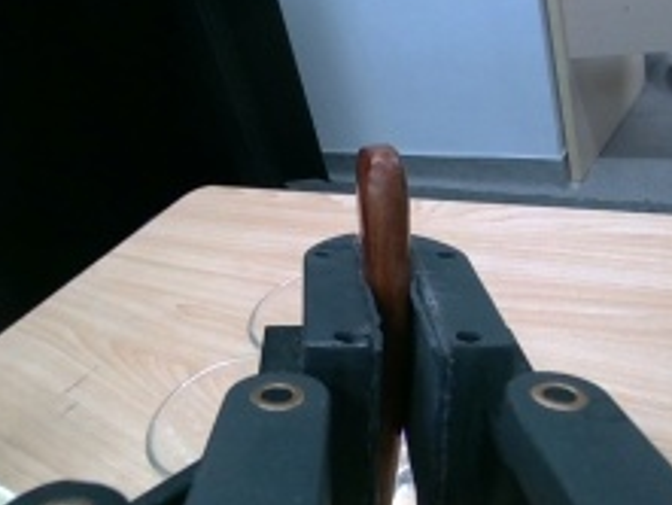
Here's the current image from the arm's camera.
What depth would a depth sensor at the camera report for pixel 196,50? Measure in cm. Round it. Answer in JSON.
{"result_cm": 161}
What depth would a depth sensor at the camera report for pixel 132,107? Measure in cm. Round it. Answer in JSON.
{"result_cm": 158}
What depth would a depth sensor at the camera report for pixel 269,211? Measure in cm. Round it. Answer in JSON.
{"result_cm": 64}
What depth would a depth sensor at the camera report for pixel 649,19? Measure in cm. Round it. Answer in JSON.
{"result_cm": 134}
